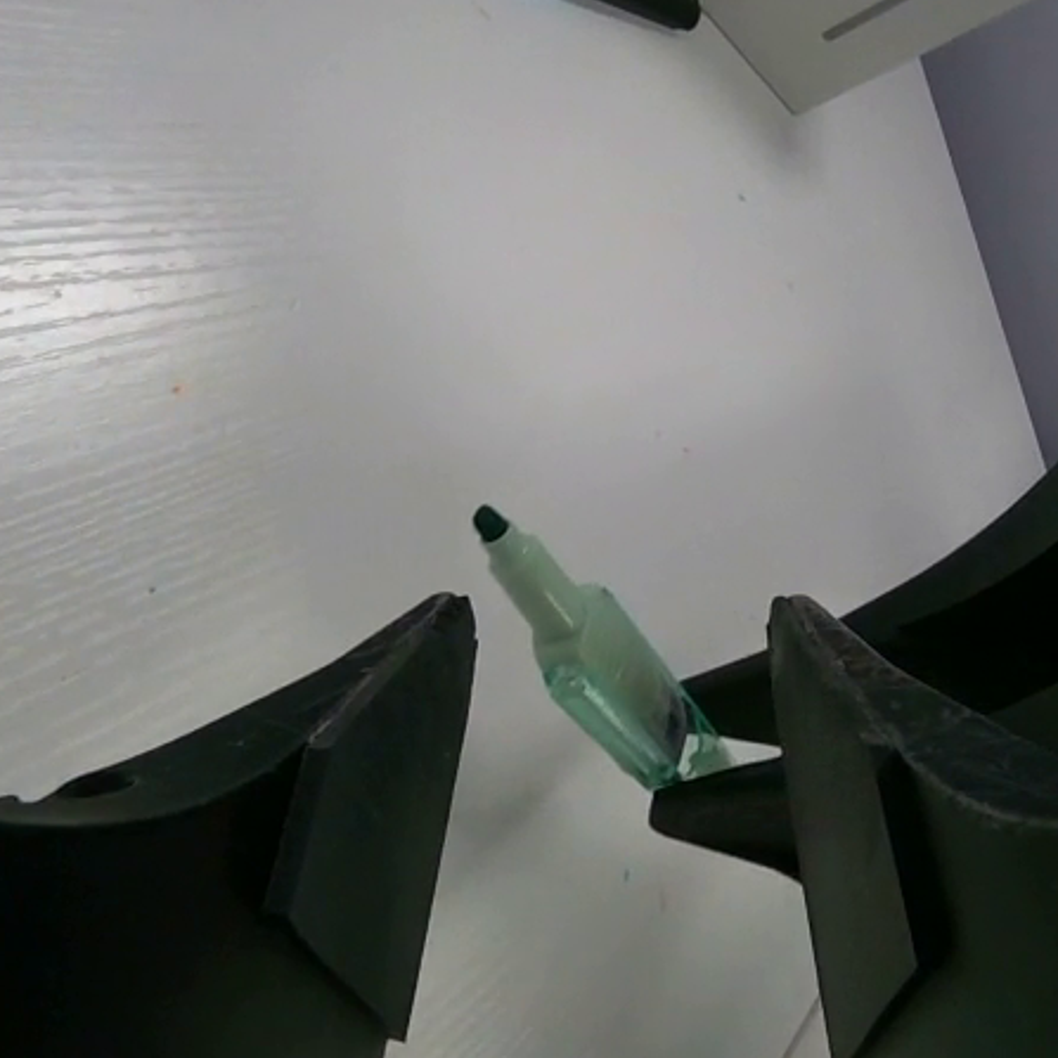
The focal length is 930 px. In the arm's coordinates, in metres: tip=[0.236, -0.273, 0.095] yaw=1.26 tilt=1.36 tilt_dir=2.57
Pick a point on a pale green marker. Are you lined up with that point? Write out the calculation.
Pale green marker: pixel (609, 680)
Spot straight below the gripper: (326, 675)
Error right in the image ≈ 0.027 m
Error up in the image ≈ -0.004 m
Image right, in the arm's axes = (cos(yaw), sin(yaw)) = (cos(1.26), sin(1.26)) = (0.306, 0.952)
Image up, in the arm's axes = (-sin(yaw), cos(yaw)) = (-0.952, 0.306)
Move = error right × image right + error up × image up = 0.027 × (0.306, 0.952) + (-0.004) × (-0.952, 0.306) = (0.012, 0.024) m
New position = tip + move = (0.236, -0.273) + (0.012, 0.024) = (0.248, -0.249) m
Distance to move = √(0.012² + 0.024²) = 0.027 m
Lined up (within 0.02 m)? 0.027 ≥ 0.02, so no
